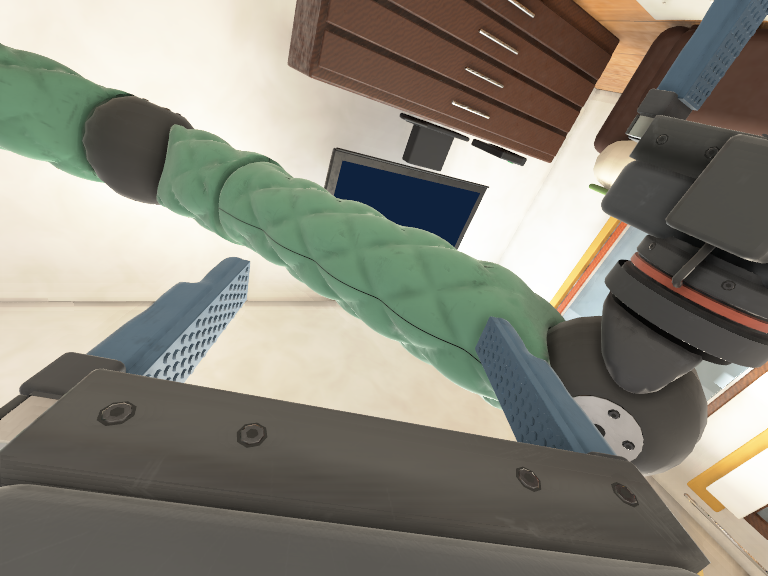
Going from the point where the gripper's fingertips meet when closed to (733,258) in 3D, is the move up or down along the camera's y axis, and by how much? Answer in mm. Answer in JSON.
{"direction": "up", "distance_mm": 21}

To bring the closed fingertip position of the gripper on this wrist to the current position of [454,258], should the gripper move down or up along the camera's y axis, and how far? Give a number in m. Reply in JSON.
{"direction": "up", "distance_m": 0.028}

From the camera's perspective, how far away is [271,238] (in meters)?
0.28

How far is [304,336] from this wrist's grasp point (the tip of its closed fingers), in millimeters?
3072

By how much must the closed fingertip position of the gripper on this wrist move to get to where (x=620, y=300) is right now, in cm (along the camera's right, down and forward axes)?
(11.9, -0.3, 0.5)

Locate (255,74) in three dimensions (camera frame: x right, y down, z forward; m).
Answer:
(-0.870, -1.445, 2.220)

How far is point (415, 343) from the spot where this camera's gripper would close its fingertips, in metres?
0.08

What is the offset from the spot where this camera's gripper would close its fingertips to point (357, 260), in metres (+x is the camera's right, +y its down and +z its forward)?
(-0.013, -0.029, 0.082)

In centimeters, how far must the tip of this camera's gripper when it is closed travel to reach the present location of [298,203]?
15.7

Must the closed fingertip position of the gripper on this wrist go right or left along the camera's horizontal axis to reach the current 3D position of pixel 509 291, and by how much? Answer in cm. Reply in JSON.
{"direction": "right", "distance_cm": 8.3}

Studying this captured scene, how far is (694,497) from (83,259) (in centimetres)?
525.6

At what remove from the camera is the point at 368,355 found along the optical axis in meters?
3.16

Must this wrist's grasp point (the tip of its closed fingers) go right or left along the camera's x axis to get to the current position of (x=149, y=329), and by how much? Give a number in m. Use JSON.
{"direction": "left", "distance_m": 0.056}

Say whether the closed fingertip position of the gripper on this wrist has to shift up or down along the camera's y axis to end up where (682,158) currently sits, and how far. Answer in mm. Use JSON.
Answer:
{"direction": "up", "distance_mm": 67}

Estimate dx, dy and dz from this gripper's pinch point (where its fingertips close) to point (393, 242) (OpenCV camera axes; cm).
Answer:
(1.3, -4.1, 8.0)

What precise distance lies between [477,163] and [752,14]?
3577mm

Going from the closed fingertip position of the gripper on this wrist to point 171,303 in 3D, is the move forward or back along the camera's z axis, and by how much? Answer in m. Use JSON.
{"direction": "back", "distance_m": 0.053}

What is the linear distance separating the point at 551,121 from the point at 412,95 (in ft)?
3.54

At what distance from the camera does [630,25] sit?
5.980ft

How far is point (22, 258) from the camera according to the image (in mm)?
2286
